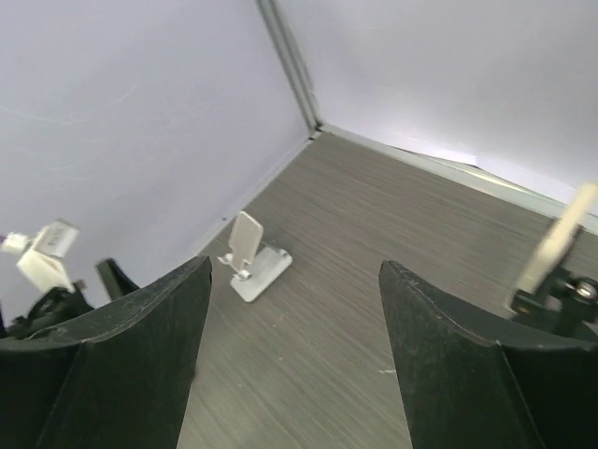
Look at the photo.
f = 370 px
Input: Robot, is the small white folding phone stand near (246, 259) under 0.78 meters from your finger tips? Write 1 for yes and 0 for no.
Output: 1
